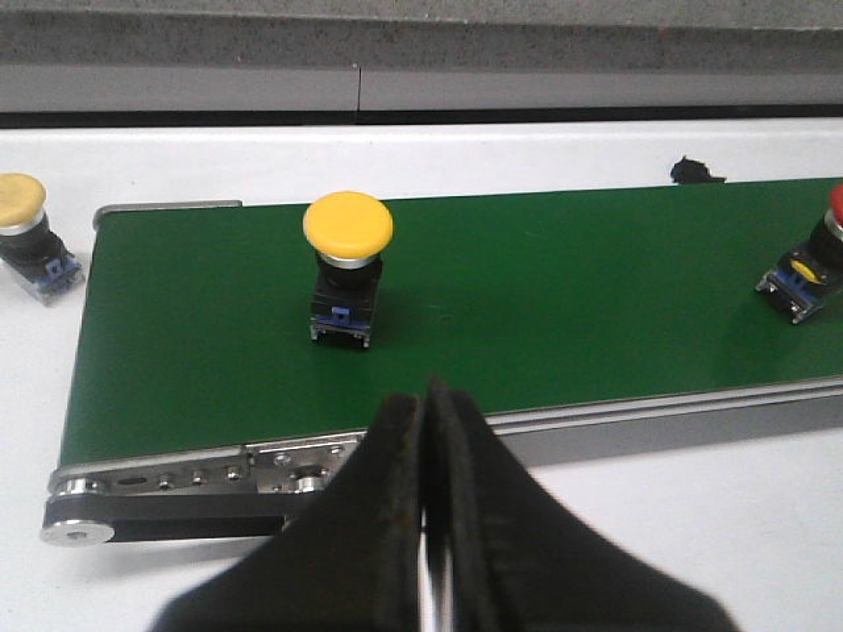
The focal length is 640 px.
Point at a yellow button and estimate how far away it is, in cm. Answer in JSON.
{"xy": [347, 223], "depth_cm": 26.8}
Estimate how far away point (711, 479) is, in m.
0.37
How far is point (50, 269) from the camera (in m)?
0.38
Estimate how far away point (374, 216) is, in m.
0.27
